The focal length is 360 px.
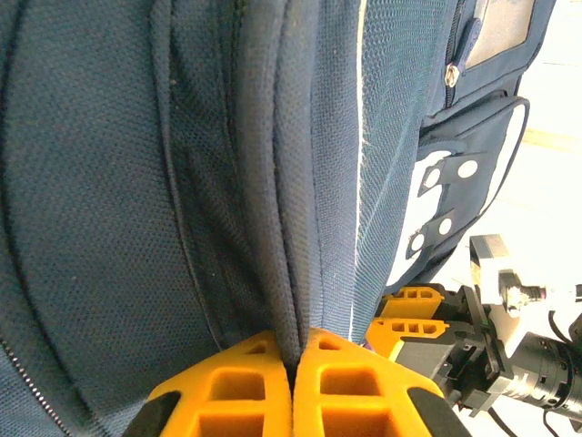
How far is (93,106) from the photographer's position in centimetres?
6.5

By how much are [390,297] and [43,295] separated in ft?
0.924

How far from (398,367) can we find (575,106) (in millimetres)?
700

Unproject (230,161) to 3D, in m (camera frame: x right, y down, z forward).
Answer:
(-0.012, -0.011, 0.073)

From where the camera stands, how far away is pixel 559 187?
589 millimetres

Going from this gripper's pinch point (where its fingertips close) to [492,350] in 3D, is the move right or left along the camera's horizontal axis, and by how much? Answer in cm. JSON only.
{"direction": "right", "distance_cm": 15.0}

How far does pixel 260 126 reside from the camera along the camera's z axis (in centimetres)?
6.2

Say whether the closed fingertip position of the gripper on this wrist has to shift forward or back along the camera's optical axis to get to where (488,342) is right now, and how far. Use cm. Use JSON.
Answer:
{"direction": "forward", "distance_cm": 16.7}

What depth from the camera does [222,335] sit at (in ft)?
0.312

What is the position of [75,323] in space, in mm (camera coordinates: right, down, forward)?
(-46, 23, 76)

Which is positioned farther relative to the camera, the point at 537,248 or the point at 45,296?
the point at 537,248

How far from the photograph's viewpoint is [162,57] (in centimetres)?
6.6

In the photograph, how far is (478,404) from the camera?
0.260 metres

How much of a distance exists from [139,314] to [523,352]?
299 millimetres

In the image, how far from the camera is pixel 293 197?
0.221ft

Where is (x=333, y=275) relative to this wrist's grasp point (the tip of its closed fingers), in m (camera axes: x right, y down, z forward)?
(0.012, -0.018, 0.005)

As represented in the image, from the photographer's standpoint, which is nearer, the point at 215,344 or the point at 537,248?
the point at 215,344

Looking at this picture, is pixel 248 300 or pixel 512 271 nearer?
pixel 248 300

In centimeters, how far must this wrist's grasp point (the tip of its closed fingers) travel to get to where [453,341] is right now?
21.1

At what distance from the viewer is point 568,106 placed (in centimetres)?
57.4

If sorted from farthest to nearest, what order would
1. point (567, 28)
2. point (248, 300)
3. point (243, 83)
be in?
1. point (567, 28)
2. point (248, 300)
3. point (243, 83)

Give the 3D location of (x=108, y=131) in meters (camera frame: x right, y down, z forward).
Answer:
(-0.034, -0.016, 0.067)

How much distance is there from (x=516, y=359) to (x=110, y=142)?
31.4 cm

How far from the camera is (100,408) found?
86mm

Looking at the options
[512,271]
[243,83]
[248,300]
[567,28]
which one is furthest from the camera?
[567,28]

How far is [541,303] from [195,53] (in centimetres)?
27.6
